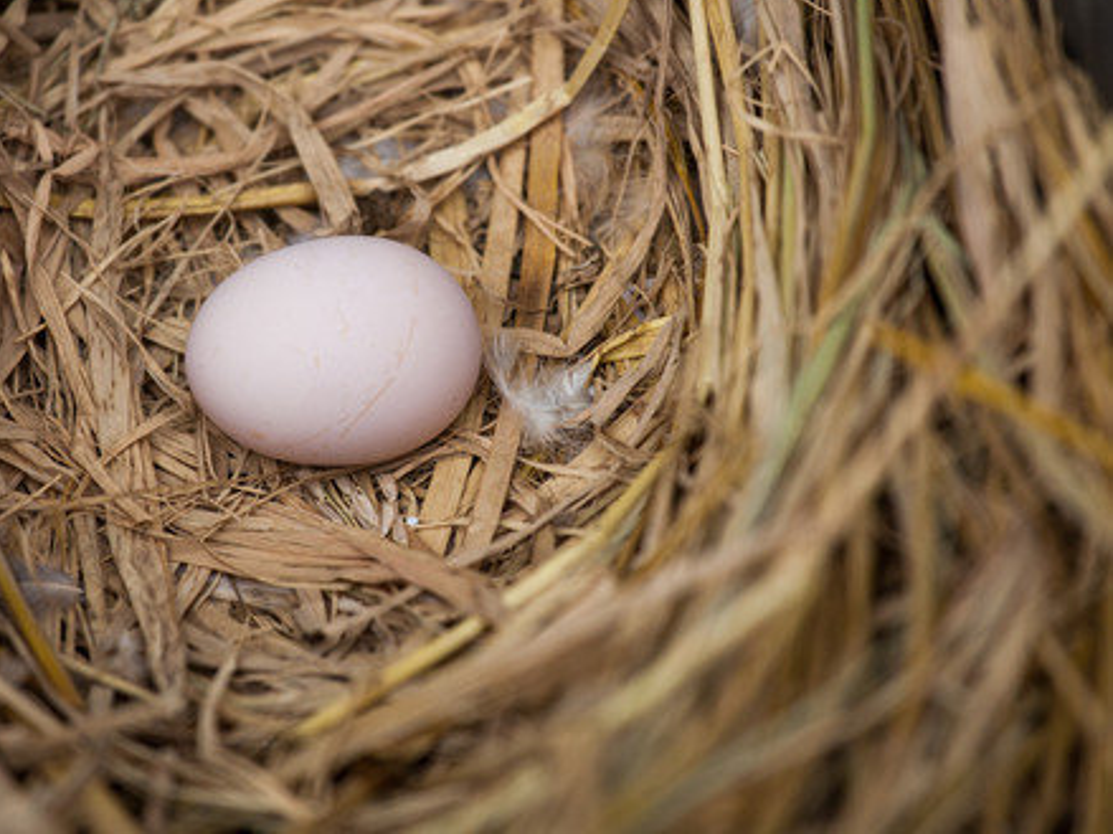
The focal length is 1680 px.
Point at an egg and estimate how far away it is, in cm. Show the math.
Pixel: (335, 353)
Endpoints: (186, 366), (480, 338)
Size in pixels = √((480 - 186)² + (366 - 338)²) = 295 px
Actual size ≈ 5.4 cm
Distance = focal length × actual size / size in pixels = 1680 × 5.4 / 295 = 30.8 cm
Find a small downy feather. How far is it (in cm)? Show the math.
Pixel: (541, 391)
Endpoints: (488, 351), (576, 417)
Size in pixels = √((576 - 488)² + (417 - 351)²) = 110 px
Actual size ≈ 2.1 cm
Distance = focal length × actual size / size in pixels = 1680 × 2.1 / 110 = 32.1 cm
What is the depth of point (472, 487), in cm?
32.3
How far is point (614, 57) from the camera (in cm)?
34.0
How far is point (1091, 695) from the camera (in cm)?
23.2
